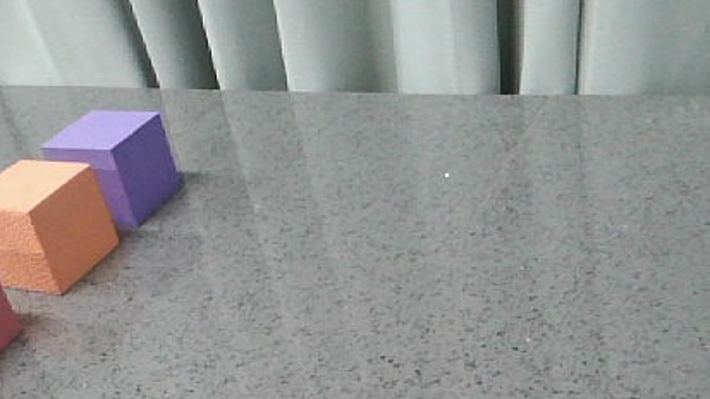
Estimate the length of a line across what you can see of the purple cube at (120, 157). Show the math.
True size ~ 8.2 cm
Endpoints: (84, 115), (161, 203)
Size in pixels = sqrt((161 - 84)**2 + (203 - 115)**2) = 117 px
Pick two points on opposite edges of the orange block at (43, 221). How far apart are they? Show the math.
True size ~ 8.2 cm
Endpoints: (8, 169), (81, 276)
Size in pixels = sqrt((81 - 8)**2 + (276 - 169)**2) = 130 px
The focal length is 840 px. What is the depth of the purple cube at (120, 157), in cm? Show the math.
Distance = focal length * true size / size in pixels = 840 * 8.2 / 117 = 58.9 cm
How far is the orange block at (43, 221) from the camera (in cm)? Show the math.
Distance = focal length * true size / size in pixels = 840 * 8.2 / 130 = 53.0 cm
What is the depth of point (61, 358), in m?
0.472
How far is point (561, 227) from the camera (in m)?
0.502
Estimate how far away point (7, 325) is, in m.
0.488
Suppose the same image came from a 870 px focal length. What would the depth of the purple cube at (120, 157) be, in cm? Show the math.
Distance = focal length * true size / size in pixels = 870 * 8.2 / 117 = 61.0 cm
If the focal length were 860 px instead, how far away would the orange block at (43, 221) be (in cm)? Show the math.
Distance = focal length * true size / size in pixels = 860 * 8.2 / 130 = 54.2 cm
